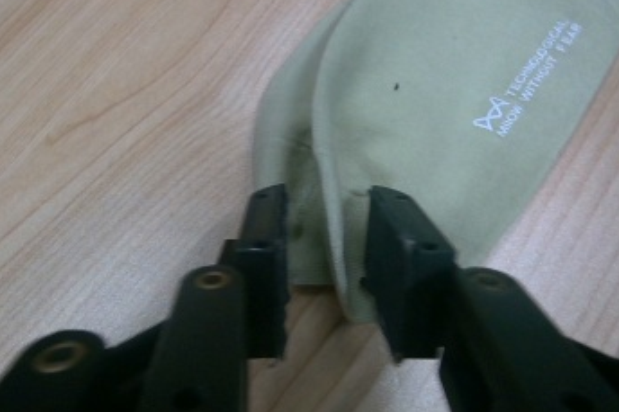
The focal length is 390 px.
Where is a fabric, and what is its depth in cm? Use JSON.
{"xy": [427, 96], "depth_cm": 11.0}
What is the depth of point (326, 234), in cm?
9.4
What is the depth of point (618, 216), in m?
0.118
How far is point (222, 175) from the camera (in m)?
0.124
